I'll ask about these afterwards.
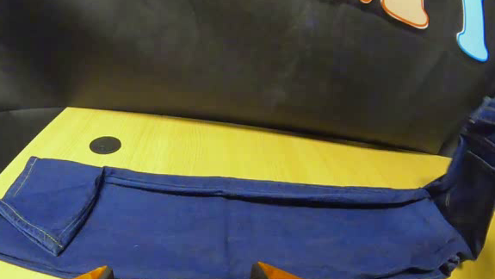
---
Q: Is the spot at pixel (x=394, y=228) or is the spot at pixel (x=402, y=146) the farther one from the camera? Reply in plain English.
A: Measured from the camera, the farther of the spot at pixel (x=394, y=228) and the spot at pixel (x=402, y=146) is the spot at pixel (x=402, y=146).
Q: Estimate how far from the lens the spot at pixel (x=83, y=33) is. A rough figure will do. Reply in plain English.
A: The spot at pixel (x=83, y=33) has a depth from the camera of 16in.
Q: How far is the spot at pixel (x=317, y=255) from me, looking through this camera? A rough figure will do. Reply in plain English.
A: The depth of the spot at pixel (x=317, y=255) is 12in.
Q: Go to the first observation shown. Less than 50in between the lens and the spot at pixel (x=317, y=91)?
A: Yes
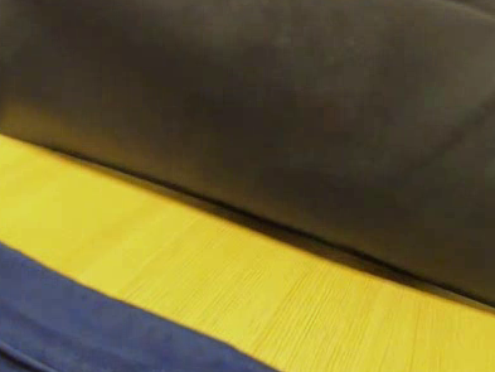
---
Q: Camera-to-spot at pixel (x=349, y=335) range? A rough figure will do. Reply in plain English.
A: The estimated depth of the spot at pixel (x=349, y=335) from the camera is 13in.
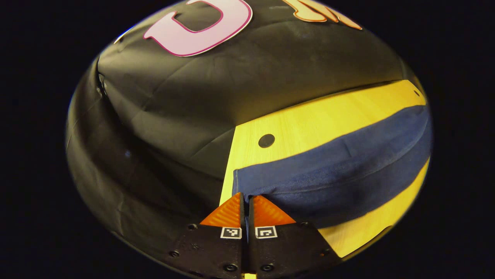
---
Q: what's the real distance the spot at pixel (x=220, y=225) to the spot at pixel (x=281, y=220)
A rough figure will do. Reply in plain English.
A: The real-world distance between the spot at pixel (x=220, y=225) and the spot at pixel (x=281, y=220) is approximately 2in.
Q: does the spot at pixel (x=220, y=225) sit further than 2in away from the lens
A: Yes
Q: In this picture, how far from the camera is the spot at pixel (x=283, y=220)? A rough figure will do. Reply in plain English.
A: From the viewpoint of this photo, the spot at pixel (x=283, y=220) is 3in away.
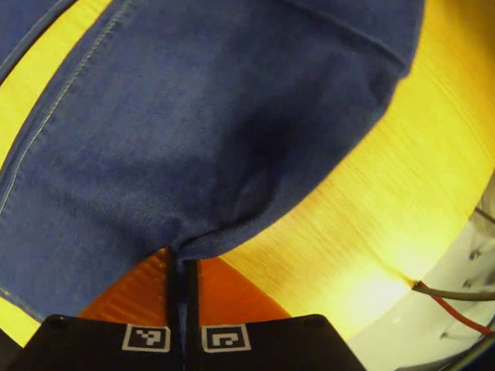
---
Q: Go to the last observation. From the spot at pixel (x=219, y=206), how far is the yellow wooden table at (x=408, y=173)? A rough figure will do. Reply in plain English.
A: The distance of the spot at pixel (x=219, y=206) from the yellow wooden table at (x=408, y=173) is about 4in.
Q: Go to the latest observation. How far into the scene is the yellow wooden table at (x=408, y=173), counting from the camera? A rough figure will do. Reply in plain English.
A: The photo places the yellow wooden table at (x=408, y=173) at a depth of 5in.
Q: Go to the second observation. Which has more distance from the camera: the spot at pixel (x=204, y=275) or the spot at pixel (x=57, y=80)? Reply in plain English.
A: Of the spot at pixel (x=57, y=80) and the spot at pixel (x=204, y=275), the camera is farther from the spot at pixel (x=57, y=80).
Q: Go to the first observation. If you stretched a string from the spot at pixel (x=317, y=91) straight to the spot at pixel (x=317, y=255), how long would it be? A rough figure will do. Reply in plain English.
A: The vector from the spot at pixel (x=317, y=91) to the spot at pixel (x=317, y=255) has a length of 13in.
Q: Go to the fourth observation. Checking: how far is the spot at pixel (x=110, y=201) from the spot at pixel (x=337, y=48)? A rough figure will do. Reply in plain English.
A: The 3D distance between the spot at pixel (x=110, y=201) and the spot at pixel (x=337, y=48) comes to 6in.
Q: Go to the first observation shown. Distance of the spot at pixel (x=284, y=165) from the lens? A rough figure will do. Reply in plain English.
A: From the lens, the spot at pixel (x=284, y=165) is about 19in away.
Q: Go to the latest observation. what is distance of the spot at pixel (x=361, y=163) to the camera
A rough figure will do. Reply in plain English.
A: Judging by eye, the spot at pixel (x=361, y=163) is 5in from the camera.
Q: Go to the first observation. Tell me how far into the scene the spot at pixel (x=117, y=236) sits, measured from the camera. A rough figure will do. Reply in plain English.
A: From where the picture was taken, the spot at pixel (x=117, y=236) is about 10in away.
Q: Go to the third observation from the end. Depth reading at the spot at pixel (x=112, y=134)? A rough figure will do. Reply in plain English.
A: Along the camera's viewing axis, the spot at pixel (x=112, y=134) is 20in out.
